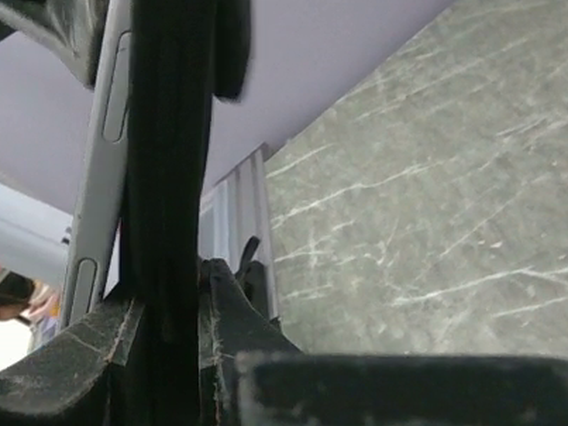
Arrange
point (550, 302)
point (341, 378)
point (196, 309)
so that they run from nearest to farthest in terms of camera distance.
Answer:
1. point (341, 378)
2. point (196, 309)
3. point (550, 302)

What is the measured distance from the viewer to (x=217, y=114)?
76.8 cm

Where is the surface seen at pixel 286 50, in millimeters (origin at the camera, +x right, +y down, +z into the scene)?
(1, -189, 709)

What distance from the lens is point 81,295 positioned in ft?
0.388

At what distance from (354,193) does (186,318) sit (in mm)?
510

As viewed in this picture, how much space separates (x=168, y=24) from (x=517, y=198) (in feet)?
1.409

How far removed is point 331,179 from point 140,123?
0.567 metres

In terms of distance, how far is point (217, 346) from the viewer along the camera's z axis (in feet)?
0.287

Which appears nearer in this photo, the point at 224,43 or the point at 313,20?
the point at 224,43

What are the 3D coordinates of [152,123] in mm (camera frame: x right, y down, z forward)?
(-21, -14, 93)

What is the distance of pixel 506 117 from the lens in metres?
0.522

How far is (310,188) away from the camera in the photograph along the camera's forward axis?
673 mm

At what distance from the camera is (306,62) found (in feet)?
2.371

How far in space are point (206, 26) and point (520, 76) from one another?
0.503 m

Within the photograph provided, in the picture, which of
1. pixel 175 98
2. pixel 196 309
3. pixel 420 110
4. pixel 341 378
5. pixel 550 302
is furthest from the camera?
pixel 420 110

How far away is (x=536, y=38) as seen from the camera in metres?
0.547

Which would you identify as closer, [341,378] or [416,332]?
[341,378]

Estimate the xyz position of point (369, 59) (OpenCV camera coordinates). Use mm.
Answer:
(97, -179, 726)

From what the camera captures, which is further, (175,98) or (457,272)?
(457,272)

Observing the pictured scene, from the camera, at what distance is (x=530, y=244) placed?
44.3 cm

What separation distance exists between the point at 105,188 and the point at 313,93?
2.163ft

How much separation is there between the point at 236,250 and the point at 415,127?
0.806ft

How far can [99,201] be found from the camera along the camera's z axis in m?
0.112
